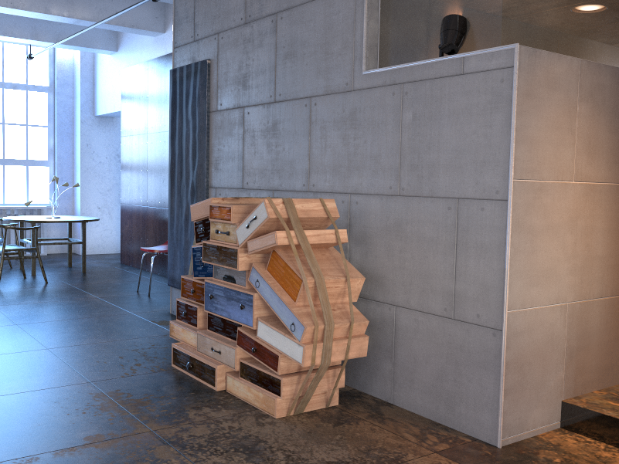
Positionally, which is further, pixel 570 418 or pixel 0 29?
pixel 0 29

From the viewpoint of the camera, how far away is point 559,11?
3.97m

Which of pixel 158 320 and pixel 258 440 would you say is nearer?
pixel 258 440

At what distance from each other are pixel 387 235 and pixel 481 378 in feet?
3.61

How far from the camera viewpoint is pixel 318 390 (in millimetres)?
4178

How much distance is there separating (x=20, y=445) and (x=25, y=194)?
9670 millimetres

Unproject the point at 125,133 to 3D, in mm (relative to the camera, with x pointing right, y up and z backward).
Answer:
(-2938, 1583, -11127)

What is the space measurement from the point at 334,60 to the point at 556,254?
2056 mm

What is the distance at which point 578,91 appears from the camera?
3.82 m

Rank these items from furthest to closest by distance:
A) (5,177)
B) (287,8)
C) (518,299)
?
(5,177) > (287,8) > (518,299)

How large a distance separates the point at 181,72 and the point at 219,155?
113 cm

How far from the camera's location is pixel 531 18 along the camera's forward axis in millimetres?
3834

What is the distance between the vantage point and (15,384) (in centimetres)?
470

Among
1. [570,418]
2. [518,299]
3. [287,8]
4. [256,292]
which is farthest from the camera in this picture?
[287,8]

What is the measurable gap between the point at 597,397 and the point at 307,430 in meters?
1.74

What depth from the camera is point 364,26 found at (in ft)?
14.8

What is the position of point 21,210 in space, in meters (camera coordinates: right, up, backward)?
(-4.96, 0.37, -12.09)

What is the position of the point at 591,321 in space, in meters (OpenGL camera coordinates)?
(1.71, -0.54, -4.05)

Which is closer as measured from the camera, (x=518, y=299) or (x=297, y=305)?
(x=518, y=299)

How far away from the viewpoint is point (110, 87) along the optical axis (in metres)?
11.8

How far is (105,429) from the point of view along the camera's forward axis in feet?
12.7

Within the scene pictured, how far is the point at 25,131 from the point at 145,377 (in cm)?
888

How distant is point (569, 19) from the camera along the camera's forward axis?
403 cm
